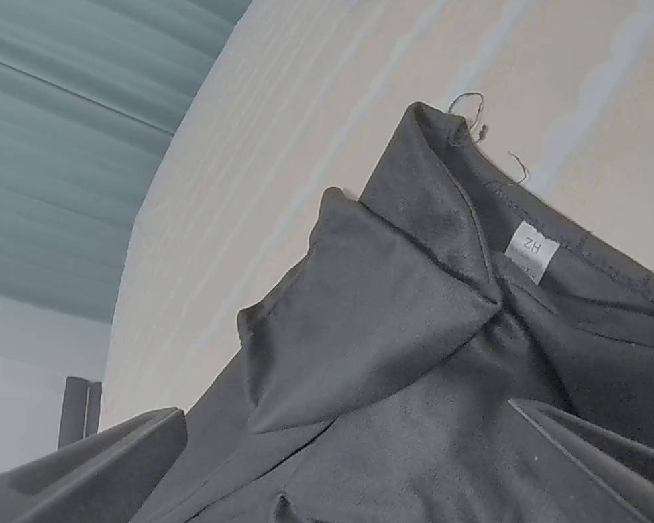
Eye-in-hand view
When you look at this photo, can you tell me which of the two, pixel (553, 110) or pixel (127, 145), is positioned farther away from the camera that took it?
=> pixel (127, 145)
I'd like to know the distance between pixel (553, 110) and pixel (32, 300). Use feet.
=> 9.2ft
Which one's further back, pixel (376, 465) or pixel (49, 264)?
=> pixel (49, 264)
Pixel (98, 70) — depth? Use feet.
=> 4.0ft
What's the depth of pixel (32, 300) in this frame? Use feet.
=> 6.4ft
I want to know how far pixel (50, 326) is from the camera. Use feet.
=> 6.7ft
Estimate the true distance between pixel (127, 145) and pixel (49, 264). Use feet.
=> 3.3ft
